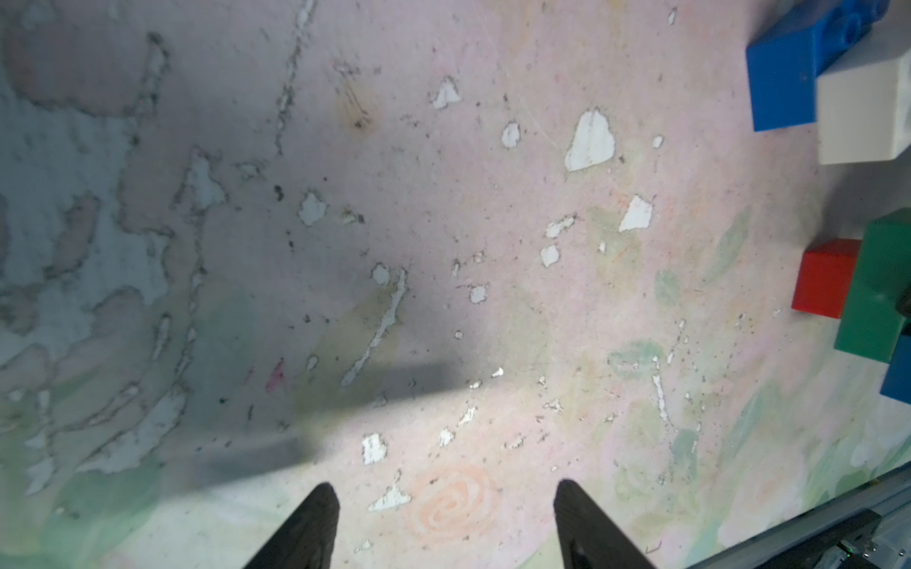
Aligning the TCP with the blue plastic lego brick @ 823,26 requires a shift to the right.
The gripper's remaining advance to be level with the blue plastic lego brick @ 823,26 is 2.8 inches.
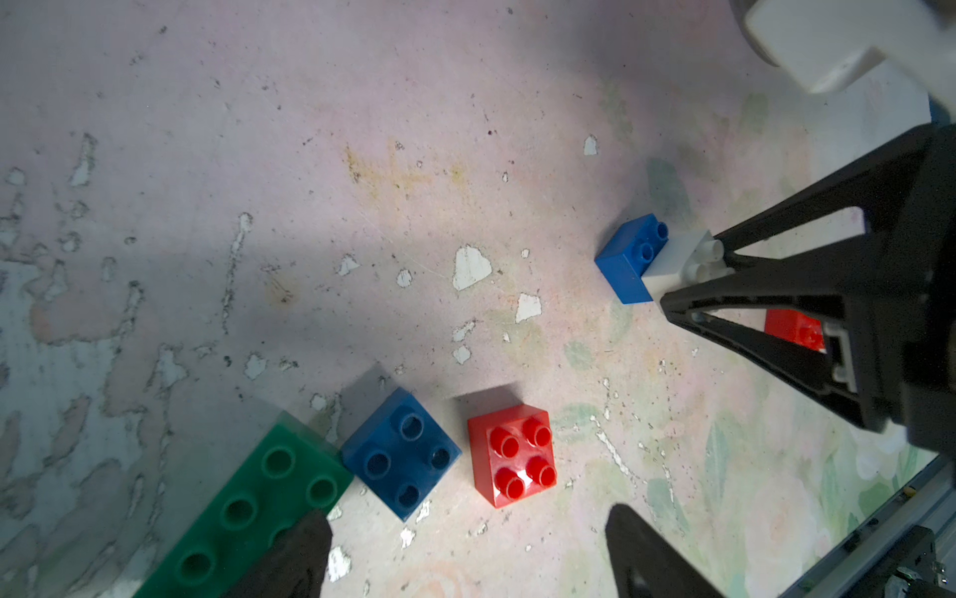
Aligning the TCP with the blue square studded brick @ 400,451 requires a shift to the left.
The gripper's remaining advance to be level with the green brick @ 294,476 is 0.5 inches.
